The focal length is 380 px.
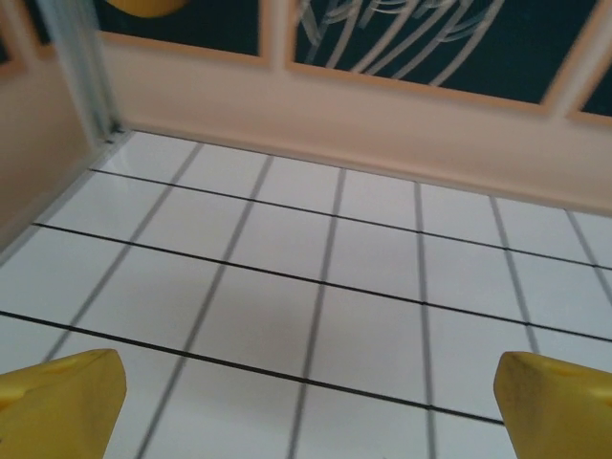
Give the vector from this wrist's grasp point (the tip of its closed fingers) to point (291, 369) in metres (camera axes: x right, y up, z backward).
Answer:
(-0.012, -0.077, -0.212)

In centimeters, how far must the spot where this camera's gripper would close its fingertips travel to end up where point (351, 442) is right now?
21.5

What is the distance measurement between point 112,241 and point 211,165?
0.530 feet

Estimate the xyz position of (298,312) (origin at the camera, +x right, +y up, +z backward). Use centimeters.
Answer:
(-0.5, -7.3, -34.5)

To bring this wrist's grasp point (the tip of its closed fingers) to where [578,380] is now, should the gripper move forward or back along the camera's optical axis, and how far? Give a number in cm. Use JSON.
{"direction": "back", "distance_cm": 2.0}

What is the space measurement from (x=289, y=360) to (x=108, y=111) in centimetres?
45.6

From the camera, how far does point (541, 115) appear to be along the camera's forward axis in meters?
0.46

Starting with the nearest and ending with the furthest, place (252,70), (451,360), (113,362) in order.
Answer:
1. (113,362)
2. (451,360)
3. (252,70)

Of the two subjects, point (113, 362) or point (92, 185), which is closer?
point (113, 362)

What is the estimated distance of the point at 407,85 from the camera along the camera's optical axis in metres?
0.47

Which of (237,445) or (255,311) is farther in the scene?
(255,311)

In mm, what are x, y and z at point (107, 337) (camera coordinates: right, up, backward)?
(-163, -87, -311)

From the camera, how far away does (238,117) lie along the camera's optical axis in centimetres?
53.7

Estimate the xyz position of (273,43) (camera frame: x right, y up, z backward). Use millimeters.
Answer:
(-39, 232, -465)

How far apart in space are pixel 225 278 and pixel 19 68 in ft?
1.12

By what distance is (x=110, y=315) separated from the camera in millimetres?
326

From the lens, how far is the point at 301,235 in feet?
1.36

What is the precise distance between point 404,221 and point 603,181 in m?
0.29

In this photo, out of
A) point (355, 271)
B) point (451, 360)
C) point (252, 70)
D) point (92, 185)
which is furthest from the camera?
point (252, 70)

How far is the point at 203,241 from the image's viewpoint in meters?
0.40

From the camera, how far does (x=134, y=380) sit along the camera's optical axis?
11.34 inches

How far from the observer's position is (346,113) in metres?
0.51

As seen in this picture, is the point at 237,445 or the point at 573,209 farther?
the point at 573,209

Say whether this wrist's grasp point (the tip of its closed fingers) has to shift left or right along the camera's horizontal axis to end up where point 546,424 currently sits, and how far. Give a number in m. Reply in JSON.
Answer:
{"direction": "right", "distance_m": 0.048}

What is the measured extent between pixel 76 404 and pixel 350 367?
26.2cm

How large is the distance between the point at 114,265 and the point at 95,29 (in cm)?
33.0

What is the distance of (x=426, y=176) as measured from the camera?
1.709ft
